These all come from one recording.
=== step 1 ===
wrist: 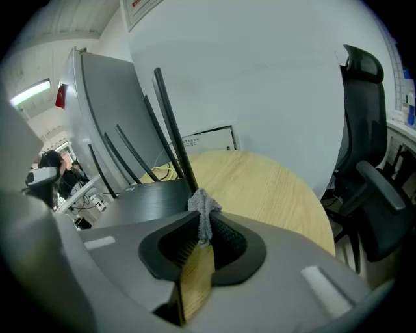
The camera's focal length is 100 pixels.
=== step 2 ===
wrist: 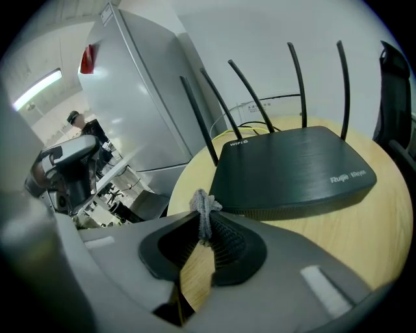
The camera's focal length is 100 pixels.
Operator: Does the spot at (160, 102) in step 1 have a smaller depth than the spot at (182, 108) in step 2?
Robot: Yes
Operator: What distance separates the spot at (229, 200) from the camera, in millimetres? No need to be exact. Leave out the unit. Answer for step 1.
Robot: 168
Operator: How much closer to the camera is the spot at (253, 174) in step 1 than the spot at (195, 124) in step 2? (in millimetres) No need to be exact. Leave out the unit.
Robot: 288
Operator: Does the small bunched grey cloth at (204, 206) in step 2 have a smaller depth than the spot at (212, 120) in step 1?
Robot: Yes
